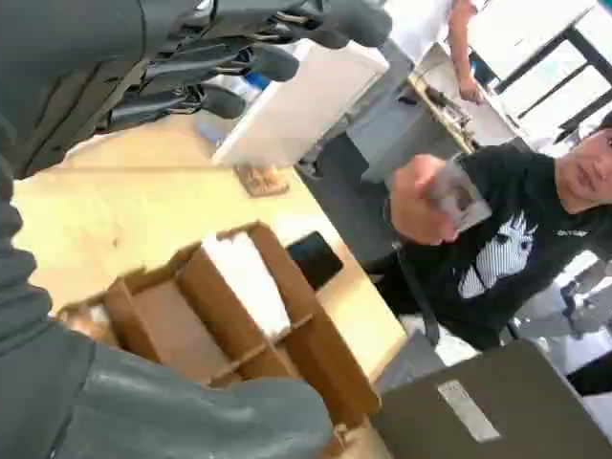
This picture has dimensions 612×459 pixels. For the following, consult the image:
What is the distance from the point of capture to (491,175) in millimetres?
790

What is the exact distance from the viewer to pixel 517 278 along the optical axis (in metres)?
0.85

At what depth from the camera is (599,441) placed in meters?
0.34

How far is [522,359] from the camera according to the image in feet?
1.18

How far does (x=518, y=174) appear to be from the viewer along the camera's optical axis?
30.55 inches

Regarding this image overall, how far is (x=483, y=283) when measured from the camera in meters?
0.88

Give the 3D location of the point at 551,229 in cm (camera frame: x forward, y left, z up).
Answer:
(78.5, -46.1, 0.1)

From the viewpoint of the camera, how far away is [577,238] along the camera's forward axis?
79.5cm

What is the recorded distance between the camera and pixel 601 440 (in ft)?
1.10

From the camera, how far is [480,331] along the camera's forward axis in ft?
3.11

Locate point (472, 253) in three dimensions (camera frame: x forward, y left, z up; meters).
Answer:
(0.860, -0.344, -0.050)

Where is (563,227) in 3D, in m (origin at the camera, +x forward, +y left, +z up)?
(0.780, -0.482, 0.005)
